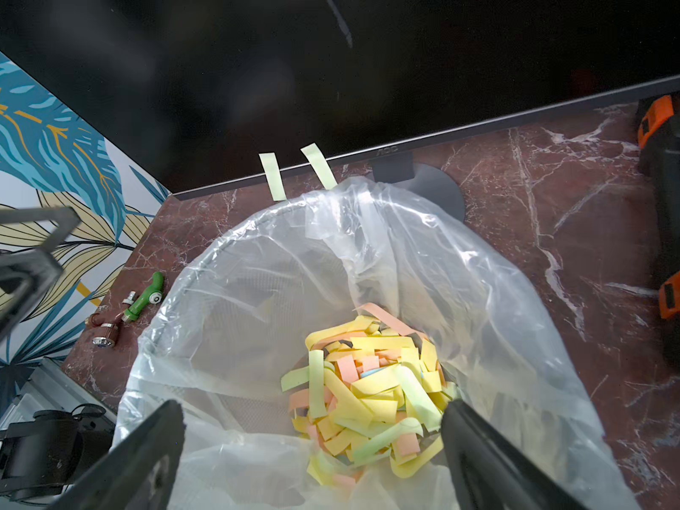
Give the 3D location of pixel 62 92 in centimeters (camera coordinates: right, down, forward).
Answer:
(-27.5, -15.1, 25.4)

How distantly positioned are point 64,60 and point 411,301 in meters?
0.370

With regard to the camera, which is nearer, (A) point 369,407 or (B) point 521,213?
(A) point 369,407

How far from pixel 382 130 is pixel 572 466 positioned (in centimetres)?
27.8

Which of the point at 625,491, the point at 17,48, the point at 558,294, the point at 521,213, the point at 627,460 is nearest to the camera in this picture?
the point at 625,491

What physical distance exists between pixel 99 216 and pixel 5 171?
0.171 m

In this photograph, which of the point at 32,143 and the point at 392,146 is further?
the point at 32,143

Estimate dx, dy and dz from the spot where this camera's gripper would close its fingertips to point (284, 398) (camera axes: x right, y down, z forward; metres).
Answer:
(-0.054, 0.102, 0.224)

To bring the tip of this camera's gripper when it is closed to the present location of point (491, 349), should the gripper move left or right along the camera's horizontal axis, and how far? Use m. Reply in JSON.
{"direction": "right", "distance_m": 0.088}

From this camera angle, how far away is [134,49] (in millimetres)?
225

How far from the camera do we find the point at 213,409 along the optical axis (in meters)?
0.213

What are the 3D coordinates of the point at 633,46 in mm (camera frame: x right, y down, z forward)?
(224, -150, 242)

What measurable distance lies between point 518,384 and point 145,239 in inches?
29.84

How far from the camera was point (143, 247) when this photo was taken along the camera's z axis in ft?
2.102

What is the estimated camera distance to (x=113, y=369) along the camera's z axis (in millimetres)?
507

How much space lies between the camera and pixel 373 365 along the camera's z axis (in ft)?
1.127

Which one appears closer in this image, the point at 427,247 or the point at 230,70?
the point at 427,247

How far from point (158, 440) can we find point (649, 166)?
58.1 cm

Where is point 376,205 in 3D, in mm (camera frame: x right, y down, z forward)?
(22, -29, 184)

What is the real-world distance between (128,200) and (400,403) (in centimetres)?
75.1

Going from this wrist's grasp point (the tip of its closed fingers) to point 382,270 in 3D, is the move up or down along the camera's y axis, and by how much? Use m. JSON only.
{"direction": "up", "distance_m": 0.038}

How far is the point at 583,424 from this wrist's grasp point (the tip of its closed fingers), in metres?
0.096

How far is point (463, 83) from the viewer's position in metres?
0.259

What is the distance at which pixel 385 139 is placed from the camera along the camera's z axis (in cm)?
31.9

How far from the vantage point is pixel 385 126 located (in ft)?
0.990

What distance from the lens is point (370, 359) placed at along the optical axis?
1.132 feet

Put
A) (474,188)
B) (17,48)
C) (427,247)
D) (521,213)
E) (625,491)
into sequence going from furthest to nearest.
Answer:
(474,188) → (521,213) → (17,48) → (427,247) → (625,491)
